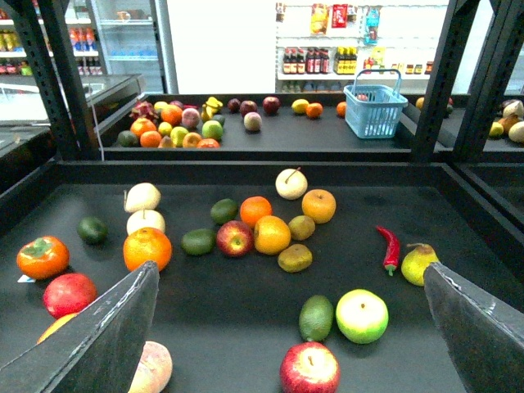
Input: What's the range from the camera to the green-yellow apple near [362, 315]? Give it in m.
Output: Depth: 0.52 m.
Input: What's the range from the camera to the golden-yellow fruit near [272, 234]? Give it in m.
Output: Depth: 0.70 m.
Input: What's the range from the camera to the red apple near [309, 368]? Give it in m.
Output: Depth: 0.44 m.
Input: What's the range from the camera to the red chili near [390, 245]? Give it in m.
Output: Depth: 0.72 m.
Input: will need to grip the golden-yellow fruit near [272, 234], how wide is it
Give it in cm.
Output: Somewhere near 8 cm.
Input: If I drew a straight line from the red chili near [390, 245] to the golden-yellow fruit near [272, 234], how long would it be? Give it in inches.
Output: ~10 in
